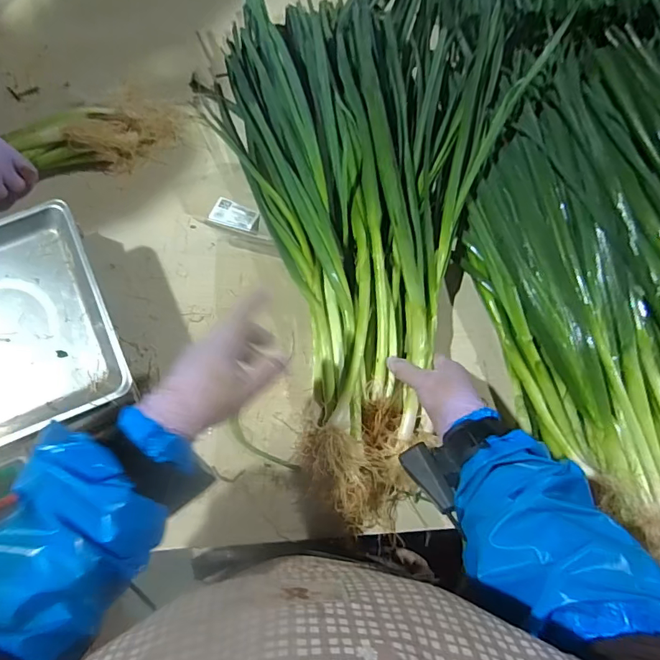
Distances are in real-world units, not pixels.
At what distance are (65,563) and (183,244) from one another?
0.44 meters

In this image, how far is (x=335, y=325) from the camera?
56.6 centimetres

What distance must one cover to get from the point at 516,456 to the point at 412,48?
0.62 m

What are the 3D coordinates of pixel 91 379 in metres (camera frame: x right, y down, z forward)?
(-0.254, 0.053, 0.467)

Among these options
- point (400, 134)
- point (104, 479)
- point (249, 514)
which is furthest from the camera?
point (400, 134)

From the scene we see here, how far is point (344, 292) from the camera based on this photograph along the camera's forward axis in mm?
570

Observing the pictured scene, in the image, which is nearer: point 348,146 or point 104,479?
point 104,479

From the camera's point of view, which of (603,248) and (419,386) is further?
(603,248)

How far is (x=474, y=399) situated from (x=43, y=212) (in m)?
0.51

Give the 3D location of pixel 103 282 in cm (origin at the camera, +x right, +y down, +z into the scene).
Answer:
(-29.7, -6.1, 58.8)

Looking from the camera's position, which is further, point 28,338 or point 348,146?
point 348,146

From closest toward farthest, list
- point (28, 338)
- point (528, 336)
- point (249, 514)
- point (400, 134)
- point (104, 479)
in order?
point (104, 479)
point (28, 338)
point (249, 514)
point (528, 336)
point (400, 134)

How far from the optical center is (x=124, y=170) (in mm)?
649

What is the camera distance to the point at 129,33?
757mm

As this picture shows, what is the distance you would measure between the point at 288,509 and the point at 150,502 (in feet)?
0.83

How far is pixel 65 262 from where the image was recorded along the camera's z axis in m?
0.50

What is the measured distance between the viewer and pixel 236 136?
2.219ft

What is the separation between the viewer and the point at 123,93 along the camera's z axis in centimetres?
64.4

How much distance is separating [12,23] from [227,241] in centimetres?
49.4

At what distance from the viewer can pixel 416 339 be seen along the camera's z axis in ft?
1.86

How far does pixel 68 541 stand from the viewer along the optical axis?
27.5 centimetres

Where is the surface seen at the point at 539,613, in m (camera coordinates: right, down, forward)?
(0.141, 0.194, 0.321)

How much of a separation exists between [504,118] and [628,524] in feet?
1.62
